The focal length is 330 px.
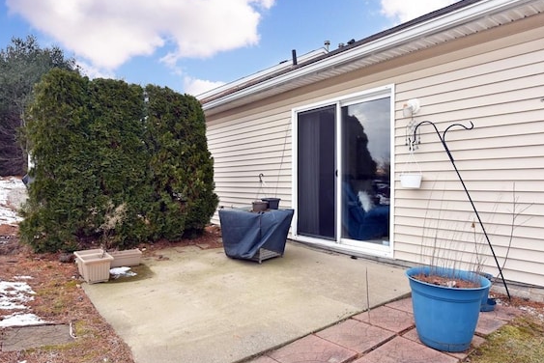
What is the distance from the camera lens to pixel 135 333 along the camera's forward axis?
2.26m

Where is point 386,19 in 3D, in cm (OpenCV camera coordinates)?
(222, -314, 650)

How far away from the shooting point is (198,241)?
217 inches

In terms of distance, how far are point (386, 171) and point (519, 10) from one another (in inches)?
76.7

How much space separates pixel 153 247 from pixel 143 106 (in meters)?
2.14

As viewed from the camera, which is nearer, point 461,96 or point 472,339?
point 472,339

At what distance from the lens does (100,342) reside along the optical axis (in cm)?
215

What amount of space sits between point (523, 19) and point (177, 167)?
15.0ft

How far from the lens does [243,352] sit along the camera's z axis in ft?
6.53

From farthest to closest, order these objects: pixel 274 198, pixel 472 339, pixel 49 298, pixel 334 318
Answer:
pixel 274 198 > pixel 49 298 > pixel 334 318 > pixel 472 339

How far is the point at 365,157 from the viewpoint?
433cm

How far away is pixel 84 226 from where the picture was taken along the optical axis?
182 inches

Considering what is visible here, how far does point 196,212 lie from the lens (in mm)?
5483

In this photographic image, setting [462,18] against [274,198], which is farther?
[274,198]

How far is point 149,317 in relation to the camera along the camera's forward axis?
2549 mm

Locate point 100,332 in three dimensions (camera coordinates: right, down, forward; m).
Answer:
(-1.17, 1.03, 2.29)

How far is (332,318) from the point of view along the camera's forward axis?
8.20 ft

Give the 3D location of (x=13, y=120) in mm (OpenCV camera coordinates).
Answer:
(-11188, -2647, 14689)

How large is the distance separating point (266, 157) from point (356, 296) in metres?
3.38

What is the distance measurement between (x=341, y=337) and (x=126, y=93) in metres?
4.43

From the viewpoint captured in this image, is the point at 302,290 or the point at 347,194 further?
the point at 347,194

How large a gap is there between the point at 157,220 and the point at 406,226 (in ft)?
11.6

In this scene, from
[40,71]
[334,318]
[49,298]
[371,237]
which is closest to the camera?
[334,318]
